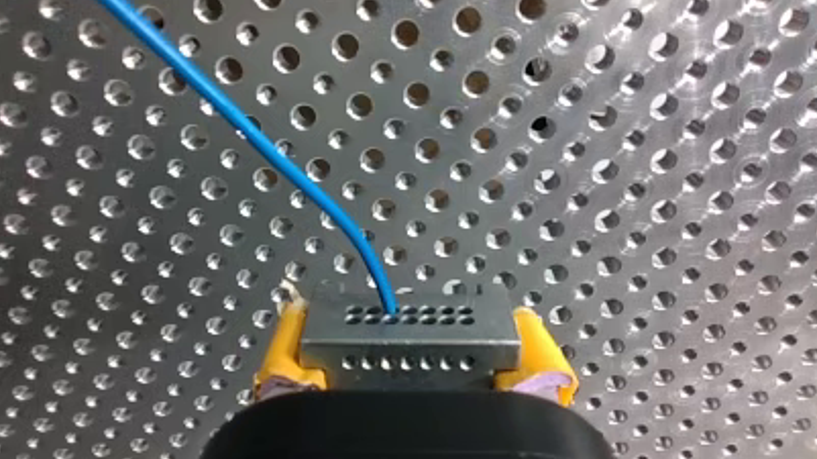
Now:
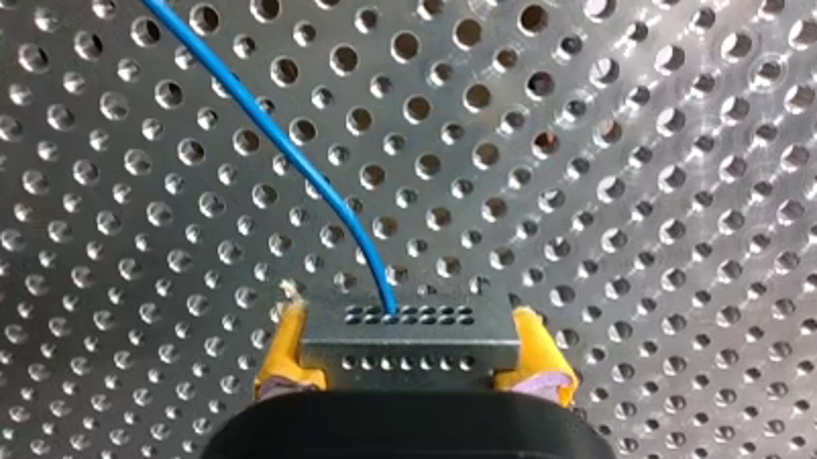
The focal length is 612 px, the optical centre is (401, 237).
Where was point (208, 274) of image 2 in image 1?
[211, 256]
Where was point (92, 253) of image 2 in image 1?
[96, 237]
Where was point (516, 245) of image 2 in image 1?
[512, 226]
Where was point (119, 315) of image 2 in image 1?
[122, 296]
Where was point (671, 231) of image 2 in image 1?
[662, 211]
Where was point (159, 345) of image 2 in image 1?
[162, 325]
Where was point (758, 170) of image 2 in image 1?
[748, 152]
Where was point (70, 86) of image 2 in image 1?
[74, 74]
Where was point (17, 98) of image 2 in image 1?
[21, 86]
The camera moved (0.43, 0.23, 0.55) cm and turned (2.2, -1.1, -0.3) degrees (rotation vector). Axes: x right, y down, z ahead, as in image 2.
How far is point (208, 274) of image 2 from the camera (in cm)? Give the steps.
Same point in image 1: (211, 256)
Lens distortion: small
Corrected for the turn = (211, 256) rotated by (-2.2, 1.1, 0.3) degrees = (223, 278)
Disparity in x = 223 - 208 = 15 px
Pixels from centre = 223 - 401 = -178 px
Depth = (focal length × move right - pixels from centre × move ahead) / disparity = (612 × 0.43 - (-178) × 0.55) / 15 = (263.16 - (-97.9)) / 15 = 361.06 / 15 = 24.1 cm
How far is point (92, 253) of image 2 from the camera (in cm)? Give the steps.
Same point in image 1: (96, 237)
Lens distortion: small
Corrected for the turn = (96, 237) rotated by (-2.2, 1.1, 0.3) degrees = (110, 259)
Disparity in x = 110 - 92 = 18 px
Pixels from centre = 110 - 401 = -291 px
Depth = (focal length × move right - pixels from centre × move ahead) / disparity = (612 × 0.43 - (-291) × 0.55) / 18 = (263.16 - (-160.05)) / 18 = 423.21 / 18 = 23.5 cm
